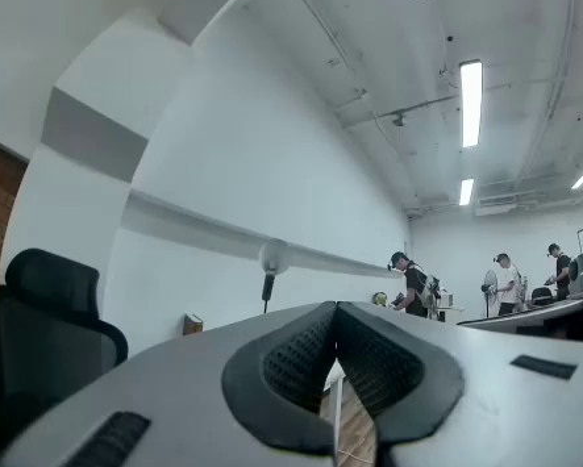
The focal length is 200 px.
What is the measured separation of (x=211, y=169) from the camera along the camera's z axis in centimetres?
97.5

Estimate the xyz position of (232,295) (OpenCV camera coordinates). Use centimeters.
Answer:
(-36.1, 37.5, 121.2)

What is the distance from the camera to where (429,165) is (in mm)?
2828

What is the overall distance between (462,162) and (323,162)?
2.879 metres

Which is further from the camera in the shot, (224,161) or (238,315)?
(238,315)

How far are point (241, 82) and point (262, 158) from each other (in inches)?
21.05

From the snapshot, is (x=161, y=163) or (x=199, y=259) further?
(x=199, y=259)

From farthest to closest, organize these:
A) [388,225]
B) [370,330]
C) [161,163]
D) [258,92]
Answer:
[388,225] > [258,92] > [161,163] > [370,330]

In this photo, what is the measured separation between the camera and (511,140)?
5.632 ft

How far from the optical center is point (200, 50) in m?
0.849

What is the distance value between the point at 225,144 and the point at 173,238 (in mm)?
568

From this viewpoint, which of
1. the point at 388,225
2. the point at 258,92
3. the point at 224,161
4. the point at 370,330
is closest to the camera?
the point at 370,330

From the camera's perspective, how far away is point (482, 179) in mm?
2802

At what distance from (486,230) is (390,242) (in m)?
3.054

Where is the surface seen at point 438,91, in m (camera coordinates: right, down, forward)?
(1.581, -1.566, 1.453)

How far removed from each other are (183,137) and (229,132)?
0.912 ft

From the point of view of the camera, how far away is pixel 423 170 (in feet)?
9.841

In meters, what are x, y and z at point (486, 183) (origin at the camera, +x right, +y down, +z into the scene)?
(4.096, -0.954, 2.868)

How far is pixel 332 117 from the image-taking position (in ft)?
6.426

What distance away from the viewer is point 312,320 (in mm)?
96

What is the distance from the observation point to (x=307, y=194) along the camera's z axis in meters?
1.565

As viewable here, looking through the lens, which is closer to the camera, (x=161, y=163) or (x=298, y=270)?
(x=161, y=163)

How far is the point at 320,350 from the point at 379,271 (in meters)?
3.395
